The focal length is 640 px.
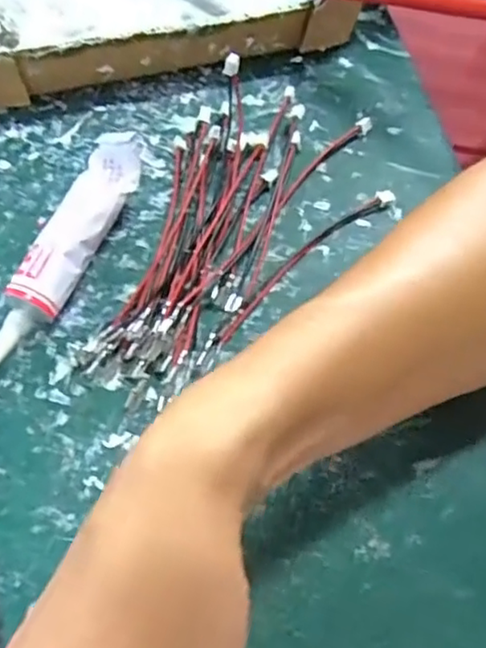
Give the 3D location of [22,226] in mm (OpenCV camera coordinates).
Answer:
(-110, -49, 314)

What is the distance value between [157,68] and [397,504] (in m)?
0.254

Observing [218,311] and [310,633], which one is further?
[218,311]

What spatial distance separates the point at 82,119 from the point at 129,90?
3.2 centimetres

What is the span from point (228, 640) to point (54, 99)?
0.280 meters

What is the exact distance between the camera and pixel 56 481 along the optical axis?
27.3 cm

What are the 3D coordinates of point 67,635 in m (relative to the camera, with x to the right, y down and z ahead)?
(-0.047, 0.083, 0.178)

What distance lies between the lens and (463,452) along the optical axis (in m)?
0.288

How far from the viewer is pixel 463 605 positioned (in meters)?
0.269

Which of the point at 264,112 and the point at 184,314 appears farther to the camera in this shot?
the point at 264,112

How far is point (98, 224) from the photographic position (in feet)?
0.953

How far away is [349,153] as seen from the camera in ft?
1.106

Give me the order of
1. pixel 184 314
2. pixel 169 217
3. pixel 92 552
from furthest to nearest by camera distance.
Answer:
pixel 169 217 > pixel 184 314 > pixel 92 552

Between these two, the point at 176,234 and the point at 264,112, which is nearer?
the point at 176,234

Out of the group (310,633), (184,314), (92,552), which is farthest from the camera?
(184,314)

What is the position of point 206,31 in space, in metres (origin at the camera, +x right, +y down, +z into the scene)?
(-0.019, -0.154, 0.326)

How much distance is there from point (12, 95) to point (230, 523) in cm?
25.6

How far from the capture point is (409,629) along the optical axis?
265 millimetres

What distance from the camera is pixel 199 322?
300 mm

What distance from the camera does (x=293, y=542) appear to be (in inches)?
10.60

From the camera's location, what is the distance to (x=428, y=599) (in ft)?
0.880

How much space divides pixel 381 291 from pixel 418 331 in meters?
0.018

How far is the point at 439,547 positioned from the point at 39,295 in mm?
198
